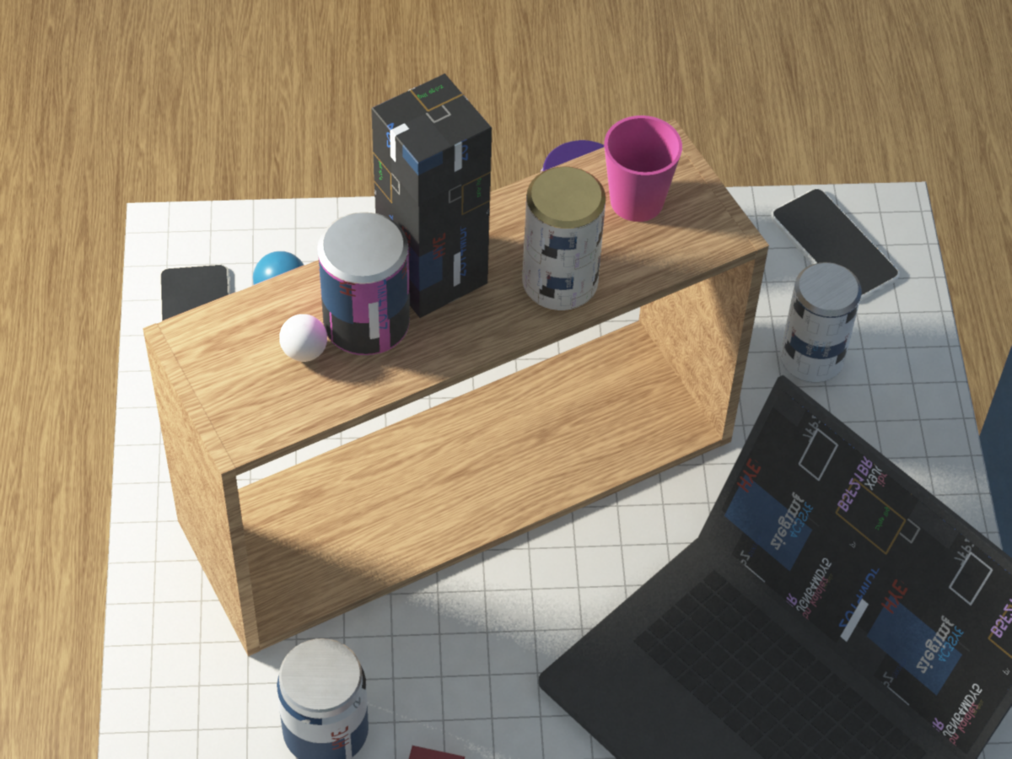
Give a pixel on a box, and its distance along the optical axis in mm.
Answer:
[435,188], 1817 mm

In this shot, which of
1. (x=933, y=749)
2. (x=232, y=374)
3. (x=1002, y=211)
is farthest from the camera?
(x=1002, y=211)

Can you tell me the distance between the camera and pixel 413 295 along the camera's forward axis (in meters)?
1.932

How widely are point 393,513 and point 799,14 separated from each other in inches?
66.04

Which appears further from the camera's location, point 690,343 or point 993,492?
point 993,492

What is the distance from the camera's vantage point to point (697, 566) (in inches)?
85.23

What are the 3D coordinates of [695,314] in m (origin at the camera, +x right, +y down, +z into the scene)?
(0.183, -0.062, 2.185)

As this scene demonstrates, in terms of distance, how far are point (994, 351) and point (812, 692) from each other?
4.116 ft

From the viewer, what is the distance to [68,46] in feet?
11.549

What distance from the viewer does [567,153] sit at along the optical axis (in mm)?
2280

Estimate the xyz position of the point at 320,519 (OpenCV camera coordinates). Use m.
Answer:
(-0.179, 0.135, 2.184)

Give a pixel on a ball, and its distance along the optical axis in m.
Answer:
(303, 337), 1.888 m

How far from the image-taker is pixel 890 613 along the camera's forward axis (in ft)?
6.752

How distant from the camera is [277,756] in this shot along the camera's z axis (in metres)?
2.054

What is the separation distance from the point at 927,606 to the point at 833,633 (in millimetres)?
114

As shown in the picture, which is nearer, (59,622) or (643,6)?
(59,622)

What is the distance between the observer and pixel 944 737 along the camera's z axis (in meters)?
2.060

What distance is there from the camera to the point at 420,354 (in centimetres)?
192.5

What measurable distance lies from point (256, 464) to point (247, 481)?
14.12 inches
